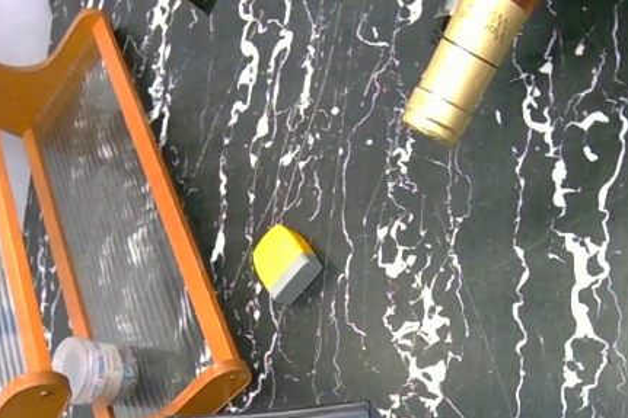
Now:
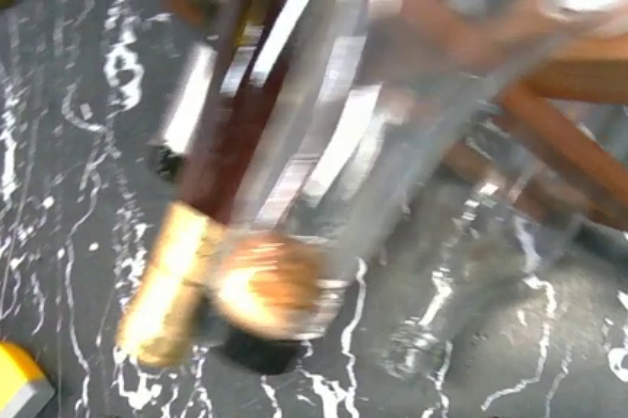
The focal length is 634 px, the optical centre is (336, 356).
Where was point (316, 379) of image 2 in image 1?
[568, 237]
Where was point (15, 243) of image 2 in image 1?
[304, 148]
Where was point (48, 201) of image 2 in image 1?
[335, 110]
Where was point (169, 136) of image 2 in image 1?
[452, 6]
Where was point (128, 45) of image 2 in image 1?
out of view
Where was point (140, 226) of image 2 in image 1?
hidden
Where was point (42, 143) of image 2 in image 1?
[336, 64]
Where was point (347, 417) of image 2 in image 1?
[598, 271]
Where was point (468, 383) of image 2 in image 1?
out of view
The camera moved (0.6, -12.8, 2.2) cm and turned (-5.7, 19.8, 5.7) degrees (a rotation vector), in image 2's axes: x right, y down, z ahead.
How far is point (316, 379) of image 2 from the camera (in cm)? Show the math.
Same point in image 1: (568, 237)
Lens distortion: small
With the camera's turn undone = (568, 237) rotated by (5.7, -19.8, -5.7) degrees = (327, 168)
Parallax in y = 168 - 379 = -211 px
Pixels from centre = 168 - 356 = -188 px
Depth = (focal length * move down - pixels from centre * move ahead) / parallax = (634 * (-12.8) - (-188) * 2.2) / (-211) = (-8115.2 - (-413.6)) / (-211) = -7701.6 / (-211) = 36.5 cm
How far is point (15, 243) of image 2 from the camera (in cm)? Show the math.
Same point in image 1: (304, 148)
Lens distortion: small
With the camera's turn undone = (304, 148) rotated by (5.7, -19.8, -5.7) degrees = (37, 69)
Parallax in y = 69 - 243 = -174 px
Pixels from centre = 69 - 356 = -287 px
Depth = (focal length * move down - pixels from centre * move ahead) / parallax = (634 * (-12.8) - (-287) * 2.2) / (-174) = (-8115.2 - (-631.4)) / (-174) = -7483.8 / (-174) = 43.0 cm
